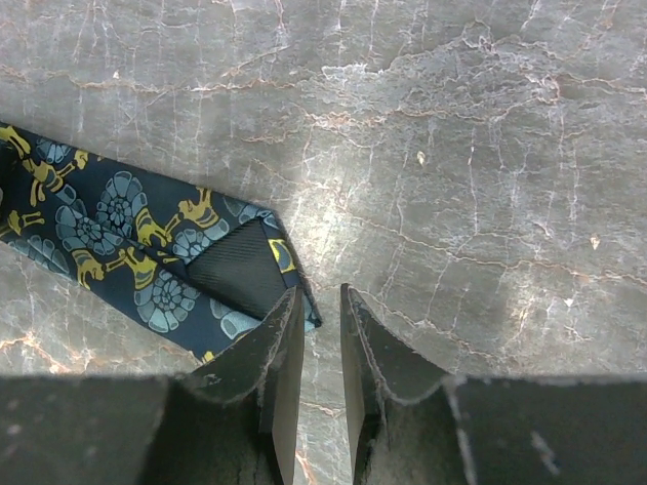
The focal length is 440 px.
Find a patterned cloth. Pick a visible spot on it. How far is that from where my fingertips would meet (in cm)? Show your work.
Where the fingertips would meet: pixel (321, 297), depth ≈ 15.0 cm
Patterned cloth: pixel (118, 226), depth ≈ 23.0 cm
Ahead = object depth − fingertip depth = 23.0 − 15.0 = 8.0 cm
Right of the fingertips ≈ -10.6 cm
Down from the fingertips ≈ -2.8 cm
Straight-line distance = √(ahead² + right² + down²) = √(8.0² + (-10.6)² + (-2.8)²) = 13.6 cm
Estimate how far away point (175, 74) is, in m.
0.22
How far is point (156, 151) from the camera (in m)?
0.23
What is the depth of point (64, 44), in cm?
24.6
